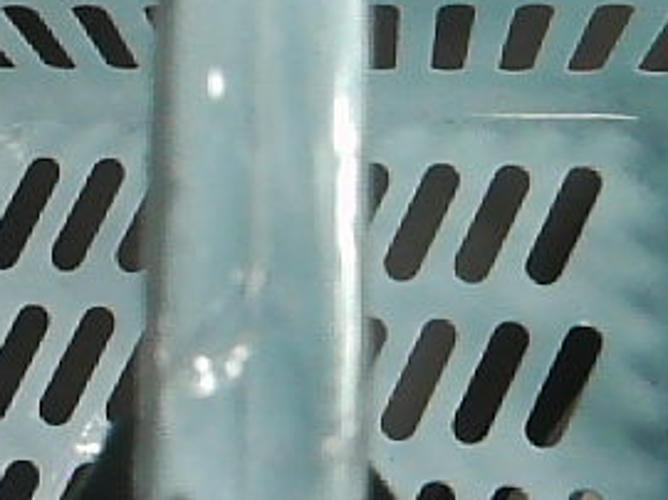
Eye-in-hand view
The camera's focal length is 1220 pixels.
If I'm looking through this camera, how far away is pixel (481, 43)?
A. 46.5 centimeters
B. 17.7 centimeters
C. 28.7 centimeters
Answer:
C. 28.7 centimeters
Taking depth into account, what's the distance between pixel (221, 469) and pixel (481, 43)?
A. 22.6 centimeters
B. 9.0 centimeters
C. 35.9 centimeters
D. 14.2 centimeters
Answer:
A. 22.6 centimeters
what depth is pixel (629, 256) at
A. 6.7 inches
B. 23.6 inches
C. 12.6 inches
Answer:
C. 12.6 inches
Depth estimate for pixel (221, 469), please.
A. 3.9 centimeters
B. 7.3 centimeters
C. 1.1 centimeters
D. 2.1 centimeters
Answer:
B. 7.3 centimeters
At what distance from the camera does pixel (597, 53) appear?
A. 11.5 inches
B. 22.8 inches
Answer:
A. 11.5 inches
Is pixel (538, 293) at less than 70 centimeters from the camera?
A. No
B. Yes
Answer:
B. Yes
